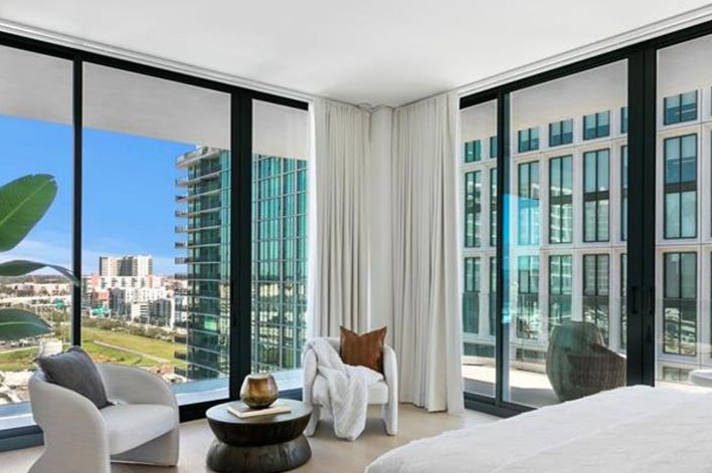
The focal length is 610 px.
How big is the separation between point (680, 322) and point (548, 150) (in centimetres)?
163

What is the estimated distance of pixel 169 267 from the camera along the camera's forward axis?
4916 mm

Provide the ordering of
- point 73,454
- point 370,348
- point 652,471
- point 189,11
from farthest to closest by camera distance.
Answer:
point 370,348 → point 189,11 → point 73,454 → point 652,471

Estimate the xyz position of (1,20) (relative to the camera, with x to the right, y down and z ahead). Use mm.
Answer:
(-2156, -1314, 4080)

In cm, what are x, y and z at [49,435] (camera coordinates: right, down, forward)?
(-153, 101, 318)

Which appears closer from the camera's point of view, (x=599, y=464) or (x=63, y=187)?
(x=599, y=464)

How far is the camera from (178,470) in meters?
3.66

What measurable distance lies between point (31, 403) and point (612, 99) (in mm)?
3934

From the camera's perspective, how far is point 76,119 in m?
4.51

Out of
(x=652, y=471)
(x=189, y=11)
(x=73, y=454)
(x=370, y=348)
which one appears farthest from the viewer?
(x=370, y=348)

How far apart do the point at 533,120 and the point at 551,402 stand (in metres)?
2.20

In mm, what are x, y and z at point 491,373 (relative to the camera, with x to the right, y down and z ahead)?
(1143, 1153, 5013)

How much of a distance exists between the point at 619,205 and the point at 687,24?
1.16 meters

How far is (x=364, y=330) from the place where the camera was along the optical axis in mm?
5713

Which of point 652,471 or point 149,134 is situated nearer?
point 652,471

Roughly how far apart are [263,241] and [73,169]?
1519 millimetres

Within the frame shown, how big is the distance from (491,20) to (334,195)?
2.27 metres

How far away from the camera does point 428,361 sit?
5237 millimetres

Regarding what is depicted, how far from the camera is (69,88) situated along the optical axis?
4.52 meters

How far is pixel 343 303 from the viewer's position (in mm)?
5556

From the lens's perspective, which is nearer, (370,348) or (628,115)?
(628,115)

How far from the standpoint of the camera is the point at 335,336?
5.40 m

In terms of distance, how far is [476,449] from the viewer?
1862 mm
